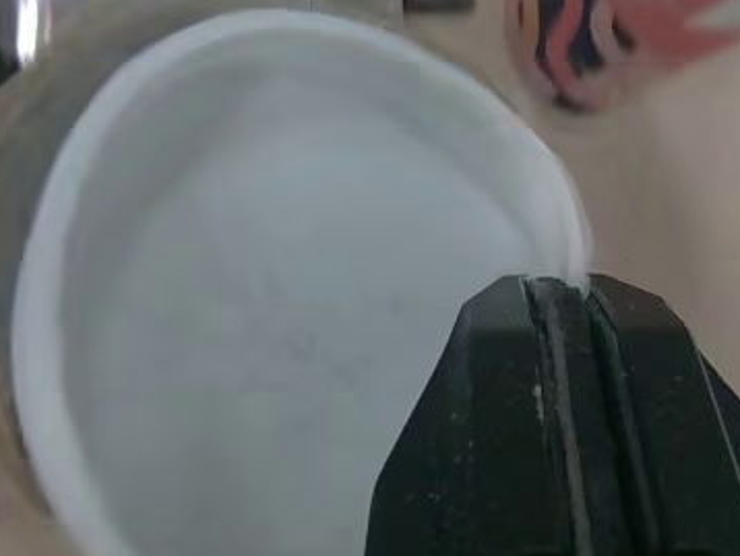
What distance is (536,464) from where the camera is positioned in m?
0.060

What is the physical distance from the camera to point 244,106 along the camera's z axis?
0.104m

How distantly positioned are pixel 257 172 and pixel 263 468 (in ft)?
0.121

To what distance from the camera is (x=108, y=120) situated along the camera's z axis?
8.9 centimetres

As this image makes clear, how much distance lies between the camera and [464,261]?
0.112 m

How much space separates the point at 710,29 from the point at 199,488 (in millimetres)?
221

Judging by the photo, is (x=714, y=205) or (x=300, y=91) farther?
(x=714, y=205)

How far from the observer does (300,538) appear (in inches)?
4.00

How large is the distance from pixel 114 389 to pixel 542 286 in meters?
0.049

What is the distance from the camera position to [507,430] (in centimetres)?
6.3

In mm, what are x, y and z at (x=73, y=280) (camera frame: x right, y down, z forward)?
(-31, 0, 90)

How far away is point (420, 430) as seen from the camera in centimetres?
6.9

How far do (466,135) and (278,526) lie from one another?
5.5 centimetres

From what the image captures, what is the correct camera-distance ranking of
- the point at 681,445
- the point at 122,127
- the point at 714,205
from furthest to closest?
the point at 714,205 → the point at 122,127 → the point at 681,445

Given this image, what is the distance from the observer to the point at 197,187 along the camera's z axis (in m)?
0.104

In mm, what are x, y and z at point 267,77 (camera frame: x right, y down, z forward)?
(-13, -25, 103)

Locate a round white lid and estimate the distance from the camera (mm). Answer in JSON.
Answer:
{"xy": [271, 354], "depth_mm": 107}
